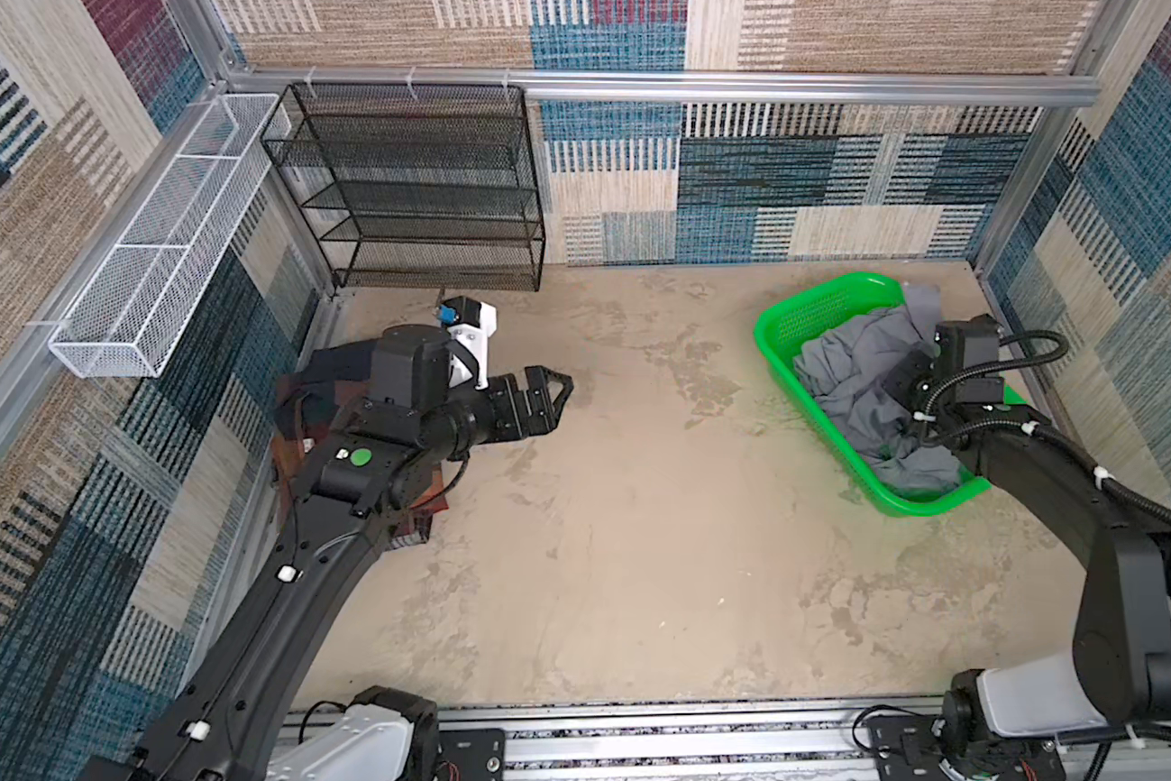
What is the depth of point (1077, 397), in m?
1.028
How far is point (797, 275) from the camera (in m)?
1.225
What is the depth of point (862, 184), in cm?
115.6
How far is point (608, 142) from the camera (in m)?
1.082
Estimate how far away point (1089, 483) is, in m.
0.533
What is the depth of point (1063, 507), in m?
0.542
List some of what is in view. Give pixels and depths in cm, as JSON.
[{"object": "black wire shelf rack", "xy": [460, 206], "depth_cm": 116.8}]
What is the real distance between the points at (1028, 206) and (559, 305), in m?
0.806
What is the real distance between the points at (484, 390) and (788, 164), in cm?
69.4
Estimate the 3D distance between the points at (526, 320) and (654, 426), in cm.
30.9
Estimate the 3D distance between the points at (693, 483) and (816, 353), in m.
0.265
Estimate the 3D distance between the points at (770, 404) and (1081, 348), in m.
0.466
